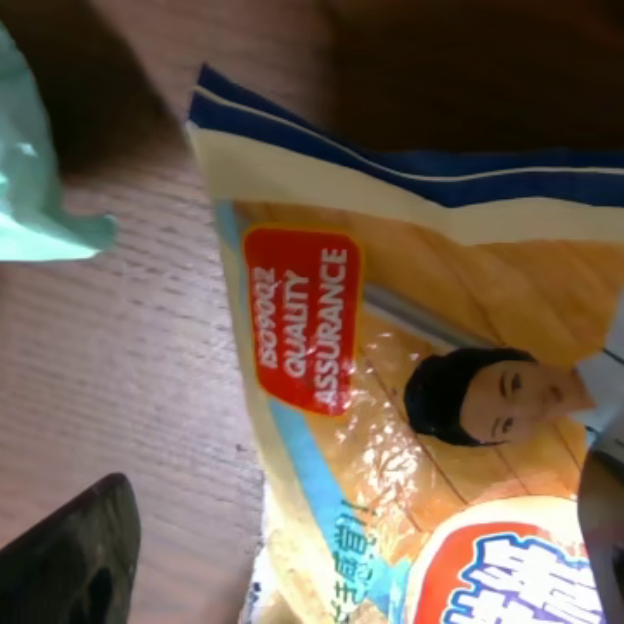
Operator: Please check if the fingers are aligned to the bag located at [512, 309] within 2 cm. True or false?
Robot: false
